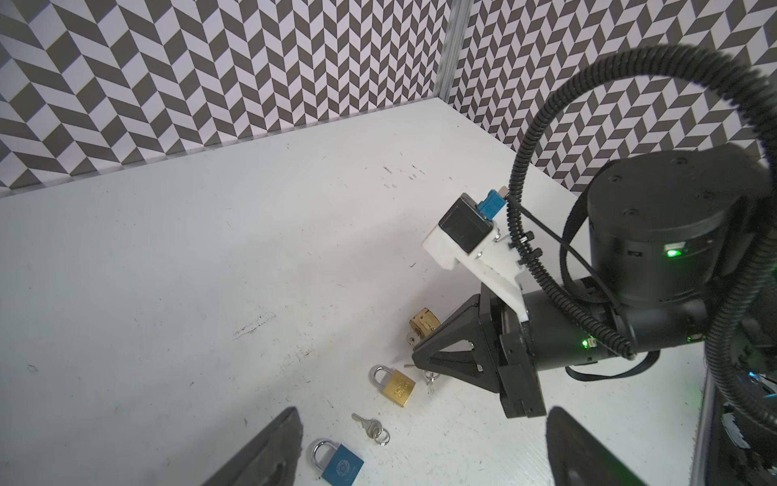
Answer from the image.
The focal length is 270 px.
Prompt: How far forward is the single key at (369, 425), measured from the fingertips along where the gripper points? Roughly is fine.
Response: 10 cm ahead.

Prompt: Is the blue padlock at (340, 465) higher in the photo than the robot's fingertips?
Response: No.

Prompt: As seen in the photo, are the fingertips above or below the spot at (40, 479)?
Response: The fingertips appear above the spot at (40, 479) in the photo.

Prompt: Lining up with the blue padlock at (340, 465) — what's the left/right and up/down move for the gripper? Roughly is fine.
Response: Move 6 cm to the left and 14 cm down to align with the blue padlock at (340, 465).

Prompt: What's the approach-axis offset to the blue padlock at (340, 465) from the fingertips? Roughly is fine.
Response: The blue padlock at (340, 465): 7 cm.

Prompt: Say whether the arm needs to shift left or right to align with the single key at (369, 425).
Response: It's left for the single key at (369, 425).

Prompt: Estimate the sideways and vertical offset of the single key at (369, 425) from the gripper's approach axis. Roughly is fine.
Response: To line the gripper up with the single key at (369, 425) in its own frame, it should move 4 cm to the left and 14 cm down.

